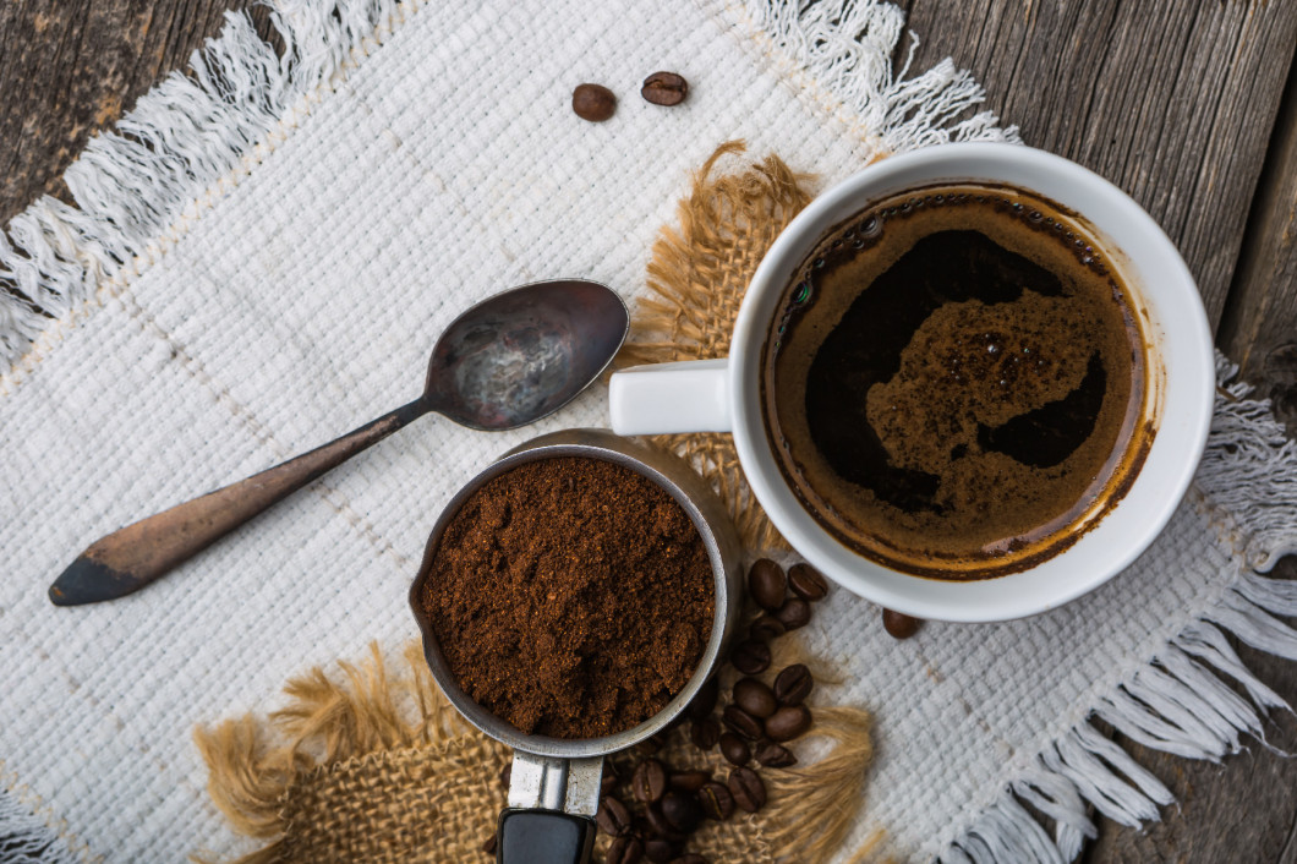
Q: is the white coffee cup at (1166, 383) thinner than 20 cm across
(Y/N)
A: Y.
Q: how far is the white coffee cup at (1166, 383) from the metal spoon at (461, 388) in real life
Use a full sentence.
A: The distance of the metal spoon at (461, 388) from the white coffee cup at (1166, 383) is about 14.7 cm.
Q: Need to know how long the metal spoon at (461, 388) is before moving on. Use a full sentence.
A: Taking its longest dimension, the metal spoon at (461, 388) measures about 14.5 cm.
